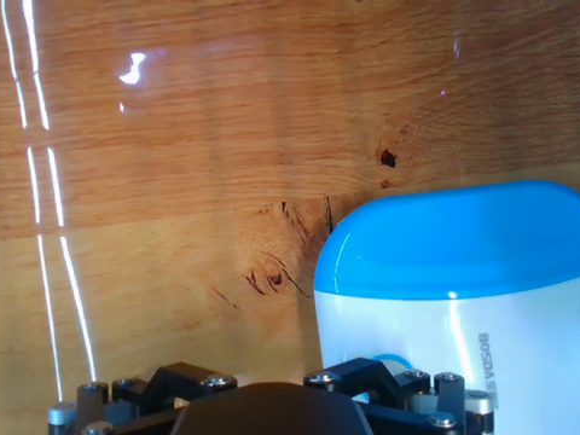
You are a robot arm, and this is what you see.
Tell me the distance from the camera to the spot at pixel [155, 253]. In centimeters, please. 29.6 cm.
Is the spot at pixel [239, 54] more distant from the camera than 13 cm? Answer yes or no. yes
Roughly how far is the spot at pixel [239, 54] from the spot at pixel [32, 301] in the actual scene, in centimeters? 17.5 cm
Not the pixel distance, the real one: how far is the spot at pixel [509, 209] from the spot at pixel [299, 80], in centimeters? Around 12.9 cm, point to point.
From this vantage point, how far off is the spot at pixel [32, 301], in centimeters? Roughly 29.4 cm.
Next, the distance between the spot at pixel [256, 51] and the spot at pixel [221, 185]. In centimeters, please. Around 7.7 cm, point to point.
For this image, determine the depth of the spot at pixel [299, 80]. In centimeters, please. The camera is 30.1 cm from the spot at pixel [299, 80].
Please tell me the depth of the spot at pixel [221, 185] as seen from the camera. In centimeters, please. The depth is 29.8 cm.
